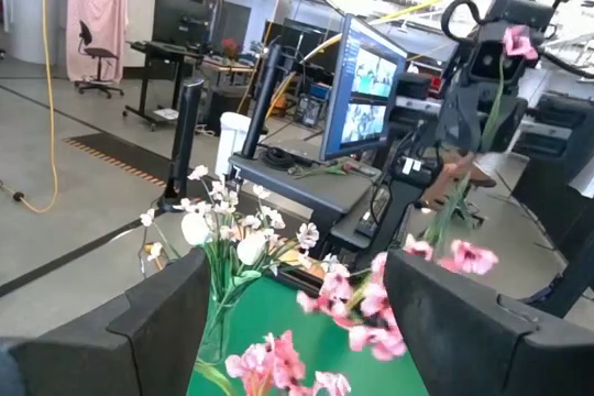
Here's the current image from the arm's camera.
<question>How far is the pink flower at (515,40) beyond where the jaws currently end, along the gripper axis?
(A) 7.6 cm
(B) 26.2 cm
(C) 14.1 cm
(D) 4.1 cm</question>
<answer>B</answer>
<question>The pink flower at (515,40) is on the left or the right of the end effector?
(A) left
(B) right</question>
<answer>B</answer>
